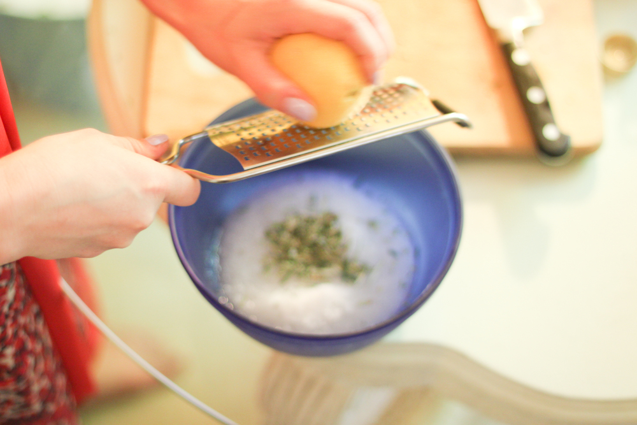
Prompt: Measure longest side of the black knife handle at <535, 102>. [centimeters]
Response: I'd guess 10.8 centimeters.

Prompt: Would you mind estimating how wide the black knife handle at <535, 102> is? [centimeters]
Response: I'd say 2.1 centimeters.

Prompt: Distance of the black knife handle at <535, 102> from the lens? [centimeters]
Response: 46.2 centimeters from the camera.

